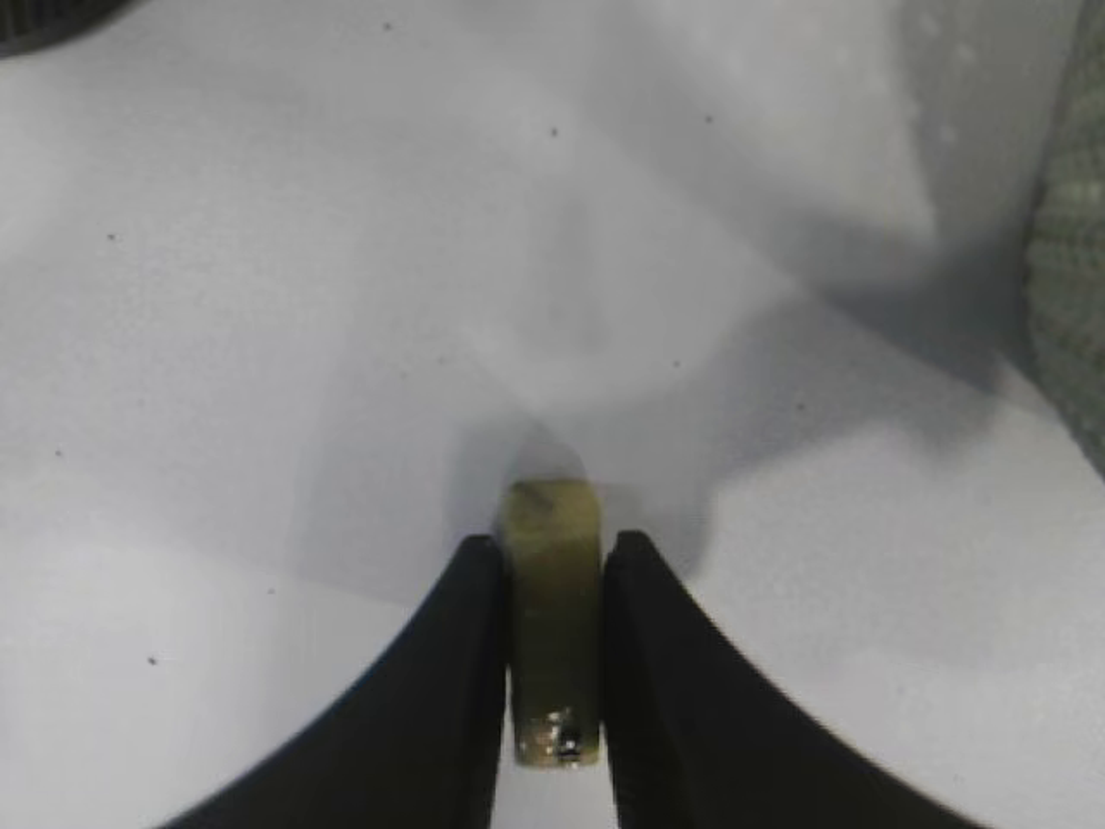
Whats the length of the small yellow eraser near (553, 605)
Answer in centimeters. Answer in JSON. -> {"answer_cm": 3.7}
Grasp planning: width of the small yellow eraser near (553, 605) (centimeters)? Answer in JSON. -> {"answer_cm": 1.1}
